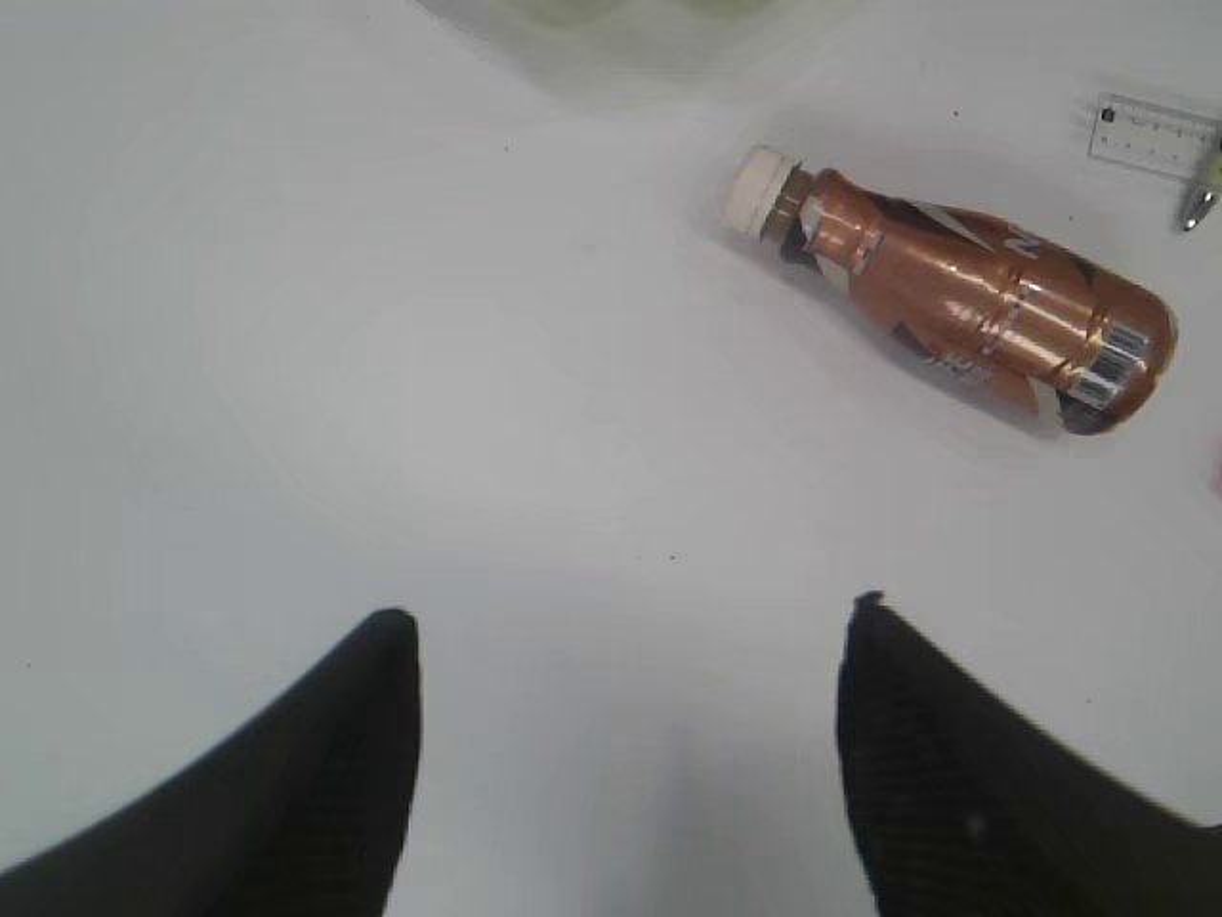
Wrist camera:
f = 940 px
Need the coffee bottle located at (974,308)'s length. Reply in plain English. It measures roughly 16.4 centimeters.
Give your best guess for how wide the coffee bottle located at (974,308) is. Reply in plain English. 5.3 centimeters wide.
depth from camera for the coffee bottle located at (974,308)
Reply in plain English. 33.2 centimeters from the camera.
